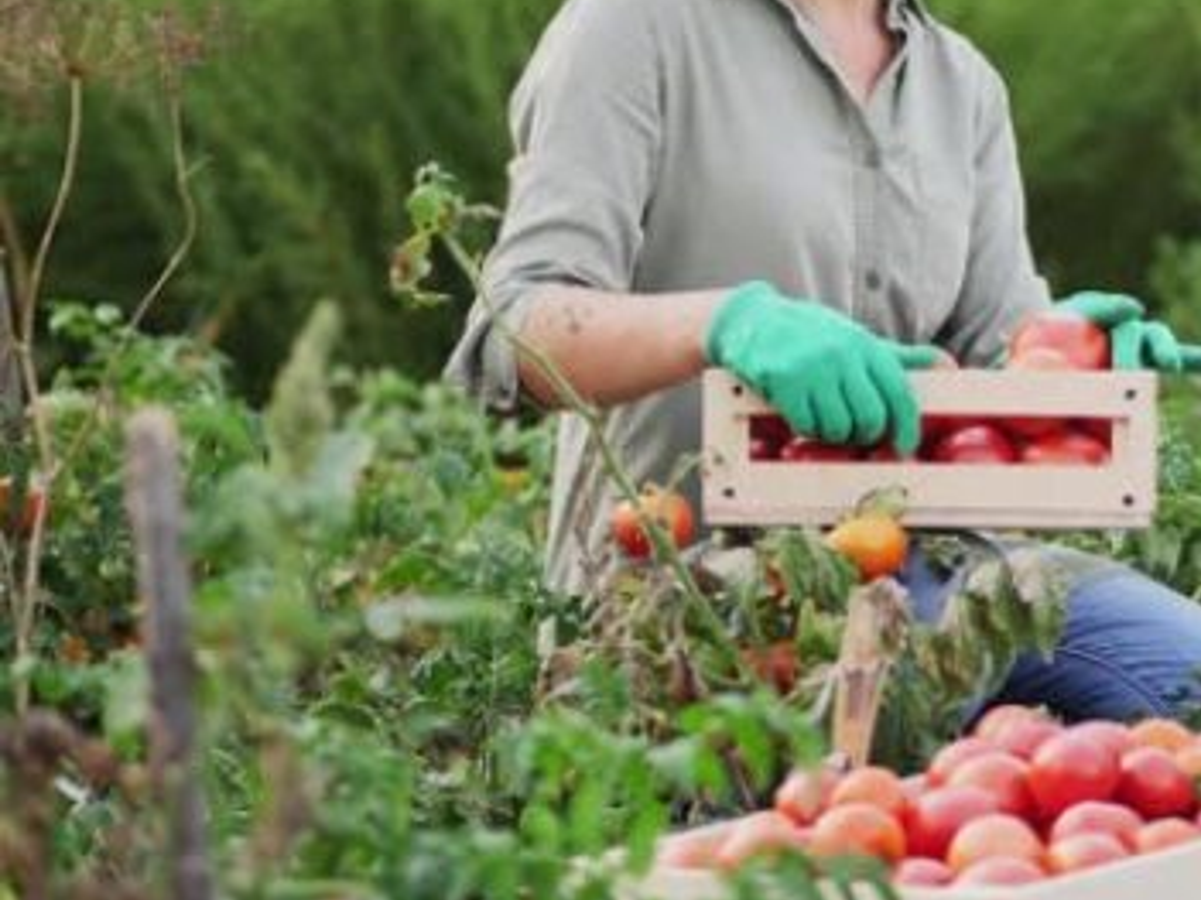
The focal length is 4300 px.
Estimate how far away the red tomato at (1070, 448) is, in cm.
381.6
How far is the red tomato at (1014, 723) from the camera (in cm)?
354.7
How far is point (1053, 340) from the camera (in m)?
4.012
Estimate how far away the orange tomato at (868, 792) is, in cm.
320.1
